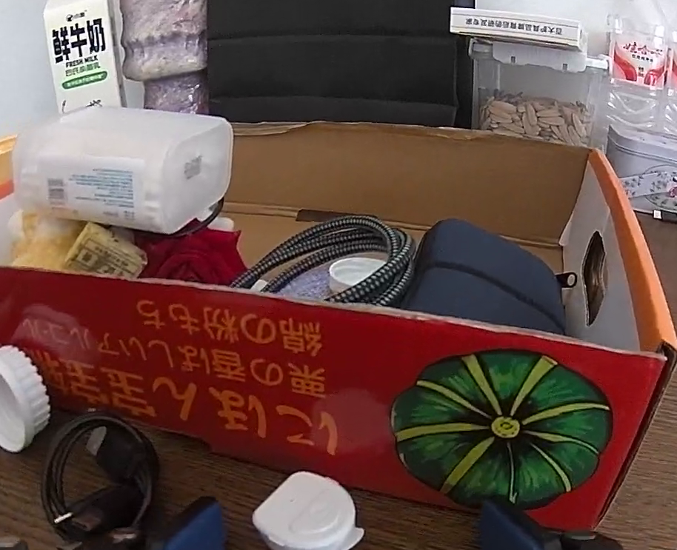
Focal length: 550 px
Input: From where this photo was taken, how far away is the spot at pixel 514,543?
A. 10.2 centimeters
B. 24.3 centimeters
C. 6.6 centimeters
D. 15.8 centimeters
Output: A
Input: Which is farther from the spot the photo was taken from, the spot at pixel 118,112 or the spot at pixel 421,549?
A. the spot at pixel 421,549
B. the spot at pixel 118,112
Output: B
Input: Compute the depth of the spot at pixel 672,112 in camera coordinates.
A. 44.6 centimeters
B. 26.0 centimeters
C. 131.5 centimeters
D. 76.6 centimeters
Output: A
Input: Does the spot at pixel 58,195 sit beyond the 30 centimeters mark from the camera?
A. No
B. Yes
Output: A
